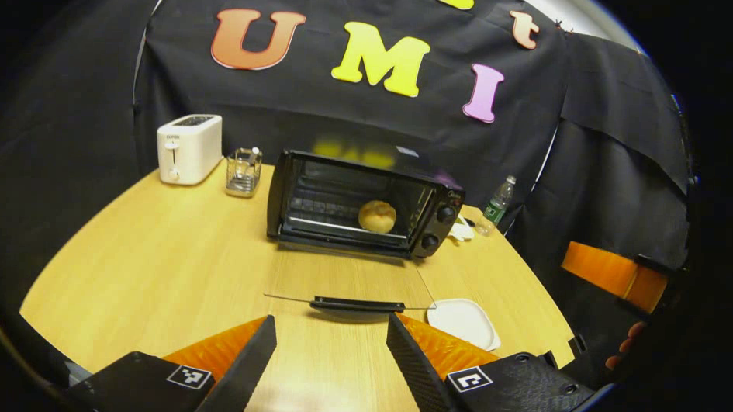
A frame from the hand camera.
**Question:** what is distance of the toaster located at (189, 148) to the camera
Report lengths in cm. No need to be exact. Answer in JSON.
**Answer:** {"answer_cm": 44}

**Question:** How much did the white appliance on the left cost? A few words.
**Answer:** Can't tell from the photo.

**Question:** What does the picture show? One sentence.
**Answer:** A robot gripper faces a wooden table holding a black toaster oven with a round, brownish item inside, a white toaster, a white plate and a clear bottle, with colourful letters on a black backdrop.

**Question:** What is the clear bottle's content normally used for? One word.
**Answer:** Drinking

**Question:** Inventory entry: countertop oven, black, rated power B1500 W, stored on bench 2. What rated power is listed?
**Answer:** The listed rated power is B1500 W.

